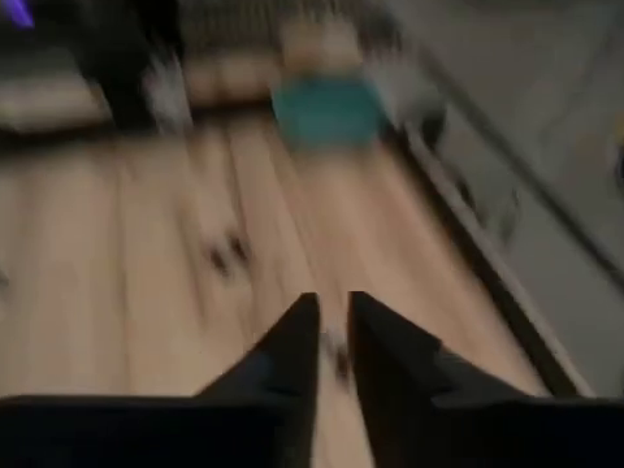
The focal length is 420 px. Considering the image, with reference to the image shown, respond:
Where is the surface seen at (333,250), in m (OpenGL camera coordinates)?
(0.024, -0.019, -0.505)

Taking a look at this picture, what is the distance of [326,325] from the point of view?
0.44 metres

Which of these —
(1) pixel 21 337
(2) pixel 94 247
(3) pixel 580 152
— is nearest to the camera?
(1) pixel 21 337

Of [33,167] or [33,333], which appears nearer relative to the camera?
[33,333]

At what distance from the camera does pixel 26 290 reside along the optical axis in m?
0.45

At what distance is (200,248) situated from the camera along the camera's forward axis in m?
0.50

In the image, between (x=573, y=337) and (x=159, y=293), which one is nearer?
(x=159, y=293)

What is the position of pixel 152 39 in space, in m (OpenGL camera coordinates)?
(-0.260, 0.317, -0.673)

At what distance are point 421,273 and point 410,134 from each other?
0.741 ft

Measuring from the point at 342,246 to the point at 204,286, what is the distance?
168mm

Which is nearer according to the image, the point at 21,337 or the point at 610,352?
the point at 21,337

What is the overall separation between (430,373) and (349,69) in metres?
0.73

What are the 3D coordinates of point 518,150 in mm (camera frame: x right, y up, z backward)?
(916, 374, -1936)

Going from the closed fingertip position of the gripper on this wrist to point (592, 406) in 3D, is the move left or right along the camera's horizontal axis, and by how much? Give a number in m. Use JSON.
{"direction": "right", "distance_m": 0.019}

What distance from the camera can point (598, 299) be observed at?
1.46 m

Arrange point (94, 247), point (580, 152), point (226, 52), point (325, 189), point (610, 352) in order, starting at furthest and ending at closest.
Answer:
point (580, 152), point (610, 352), point (226, 52), point (325, 189), point (94, 247)

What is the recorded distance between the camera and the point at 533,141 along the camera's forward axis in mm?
1976

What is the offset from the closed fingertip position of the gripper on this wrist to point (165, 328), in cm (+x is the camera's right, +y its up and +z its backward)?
(-15.7, -7.9, -32.2)

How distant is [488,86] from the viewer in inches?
86.54

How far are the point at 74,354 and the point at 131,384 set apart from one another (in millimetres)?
71

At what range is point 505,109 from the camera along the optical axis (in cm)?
210.3

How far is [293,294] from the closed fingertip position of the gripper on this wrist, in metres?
0.36

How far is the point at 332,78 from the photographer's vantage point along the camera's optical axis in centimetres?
62.7

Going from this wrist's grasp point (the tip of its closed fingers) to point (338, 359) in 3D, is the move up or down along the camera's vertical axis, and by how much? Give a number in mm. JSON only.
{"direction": "down", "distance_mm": 106}

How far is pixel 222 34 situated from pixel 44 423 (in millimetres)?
847

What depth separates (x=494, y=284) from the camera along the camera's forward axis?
0.48m

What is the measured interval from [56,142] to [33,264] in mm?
211
